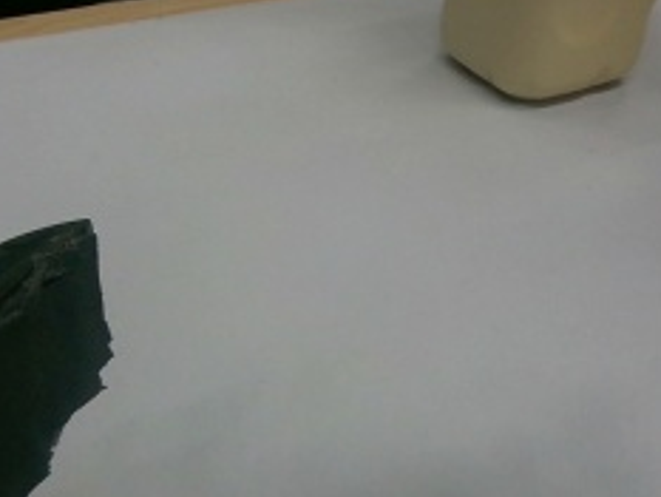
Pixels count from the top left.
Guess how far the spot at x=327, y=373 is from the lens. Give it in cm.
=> 18.1
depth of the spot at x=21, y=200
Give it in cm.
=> 24.5
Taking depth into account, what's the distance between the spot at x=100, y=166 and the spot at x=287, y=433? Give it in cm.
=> 15.4
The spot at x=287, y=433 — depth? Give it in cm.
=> 16.7
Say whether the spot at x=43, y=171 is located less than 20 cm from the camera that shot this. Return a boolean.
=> False
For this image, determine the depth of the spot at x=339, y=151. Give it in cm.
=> 26.7
